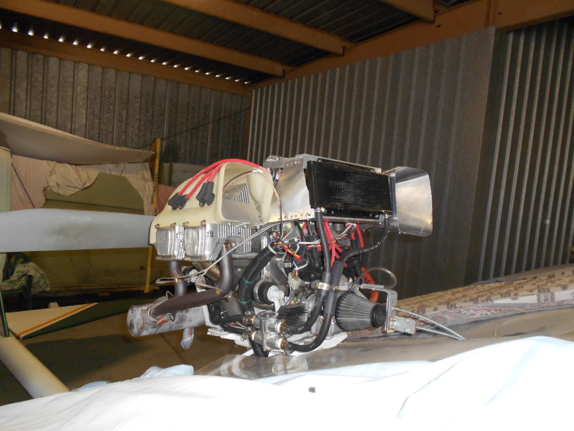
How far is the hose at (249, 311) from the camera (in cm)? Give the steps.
Endpoints: (267, 245), (256, 355)
Physical size: about 24.6 cm
Size in the image = sqrt((267 - 256)^2 + (355 - 245)^2) = 111 px
Focal length: about 430 px
Distance from the camera = focal length * physical size / size in the image = 430 * 24.6 / 111 = 95.3 cm
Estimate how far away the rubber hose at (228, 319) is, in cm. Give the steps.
Endpoints: (214, 323), (246, 324)
Physical size: about 6.8 cm
Size in the image = sqrt((246 - 214)^2 + (324 - 323)^2) = 32 px
Distance from the camera = focal length * physical size / size in the image = 430 * 6.8 / 32 = 91.4 cm
